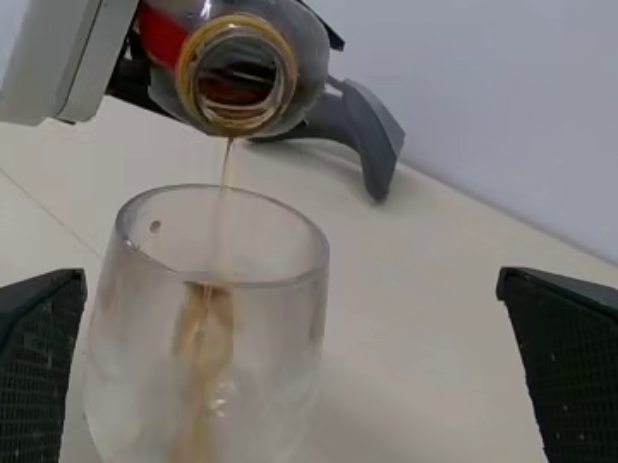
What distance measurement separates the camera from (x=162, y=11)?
158 mm

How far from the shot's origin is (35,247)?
449 millimetres

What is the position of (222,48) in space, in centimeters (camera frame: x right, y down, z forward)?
(-2.0, -4.2, 15.4)

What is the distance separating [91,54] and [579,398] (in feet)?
0.39

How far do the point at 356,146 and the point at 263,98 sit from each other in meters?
0.50

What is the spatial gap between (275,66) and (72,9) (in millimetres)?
47

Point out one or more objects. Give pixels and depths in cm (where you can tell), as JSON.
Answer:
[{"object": "wine glass", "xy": [199, 383]}, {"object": "bottle", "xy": [236, 52], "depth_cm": 15.5}]

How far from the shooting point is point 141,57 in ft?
0.55

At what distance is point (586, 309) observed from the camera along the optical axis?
84mm

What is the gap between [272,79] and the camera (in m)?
0.16

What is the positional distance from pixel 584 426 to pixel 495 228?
57.8cm

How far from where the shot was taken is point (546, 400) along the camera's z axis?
0.307 feet

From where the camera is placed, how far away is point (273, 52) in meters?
0.16

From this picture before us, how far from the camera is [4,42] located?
13.6cm

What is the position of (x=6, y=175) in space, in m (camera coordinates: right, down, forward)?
(-0.246, -0.045, 0.525)
